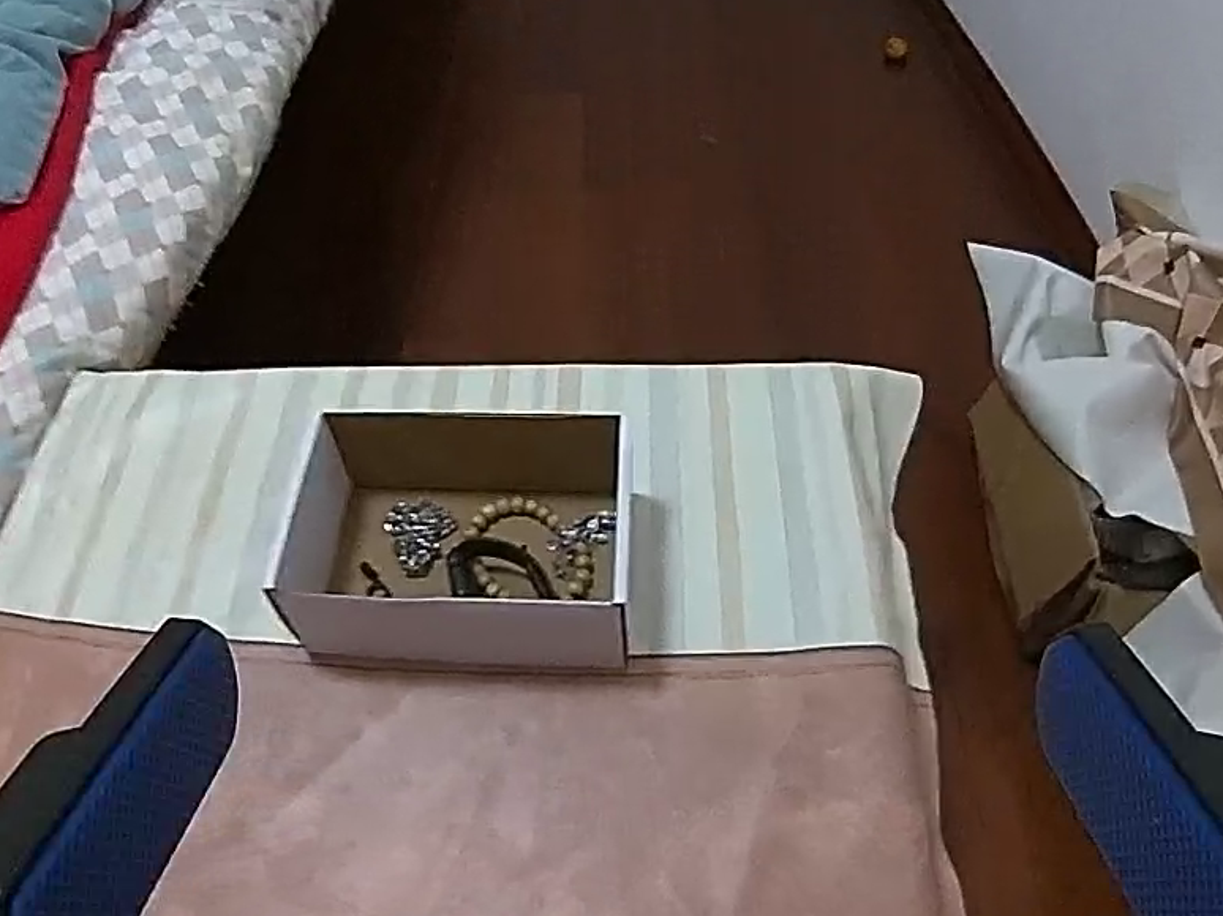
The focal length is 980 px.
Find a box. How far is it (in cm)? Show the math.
Position in the image: (365, 458)
Edges: (449, 668), (452, 412)
Size in pixels = √((452 − 449)² + (668 − 412)²) = 256 px
Actual size ≈ 14.3 cm
Depth = focal length × actual size ÷ size in pixels = 980 × 14.3 ÷ 256 = 54.7 cm
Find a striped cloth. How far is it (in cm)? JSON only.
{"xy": [154, 501], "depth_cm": 57.5}
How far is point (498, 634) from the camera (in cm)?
47.1
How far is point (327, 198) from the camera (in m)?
1.546
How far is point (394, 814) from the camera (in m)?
0.439
